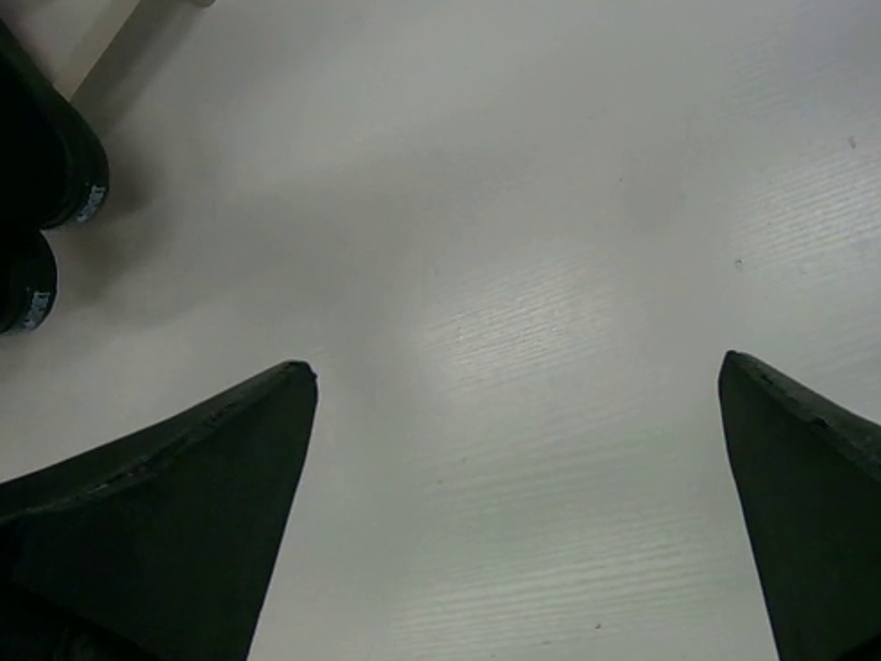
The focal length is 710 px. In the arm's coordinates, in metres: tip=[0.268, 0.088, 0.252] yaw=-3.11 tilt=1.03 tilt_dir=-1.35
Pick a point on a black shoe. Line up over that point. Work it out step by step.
Black shoe: at (41, 154)
Going straight down, the gripper lands at: (668, 371)
Gap right in the picture ~ -0.309 m
Gap up in the picture ~ 0.118 m
Picture right, in the arm's axes = (cos(yaw), sin(yaw)) = (cos(-3.11), sin(-3.11)) = (-1.000, -0.032)
Picture up, in the arm's axes = (-sin(yaw), cos(yaw)) = (0.032, -1.000)
Move = gap right * picture right + gap up * picture up = -0.309 * (-1.000, -0.032) + 0.118 * (0.032, -1.000) = (0.313, -0.108) m
Target = tip + move = (0.268, 0.088) + (0.313, -0.108) = (0.581, -0.020) m
Distance to move = sqrt(0.313**2 + (-0.108)**2) = 0.331 m
Lined up to begin with (within 0.02 m)? 0.331 >= 0.02, so no
